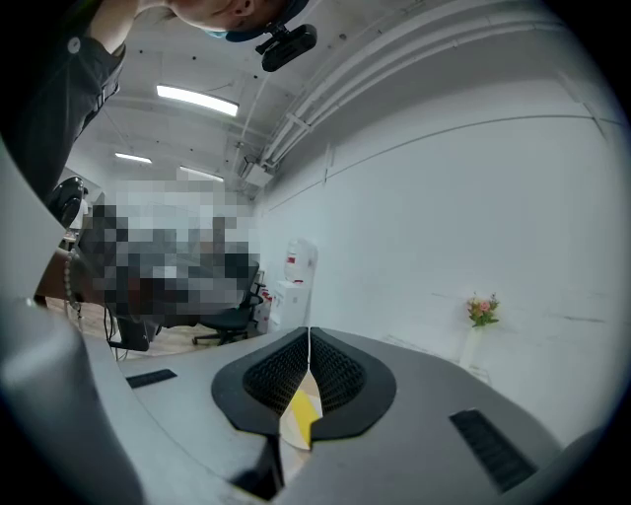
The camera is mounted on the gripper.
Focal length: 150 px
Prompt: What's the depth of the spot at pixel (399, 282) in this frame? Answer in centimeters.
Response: 84.9 centimeters or so.

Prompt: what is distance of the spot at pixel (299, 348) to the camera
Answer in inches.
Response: 3.5 inches from the camera.

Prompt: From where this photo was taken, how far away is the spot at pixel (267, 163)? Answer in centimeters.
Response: 246.0 centimeters or so.

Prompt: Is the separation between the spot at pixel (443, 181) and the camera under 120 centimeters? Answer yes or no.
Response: yes

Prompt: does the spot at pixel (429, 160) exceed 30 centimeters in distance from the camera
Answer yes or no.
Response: yes

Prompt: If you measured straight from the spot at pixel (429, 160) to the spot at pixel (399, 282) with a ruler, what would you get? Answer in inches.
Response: Estimated: 33.4 inches.

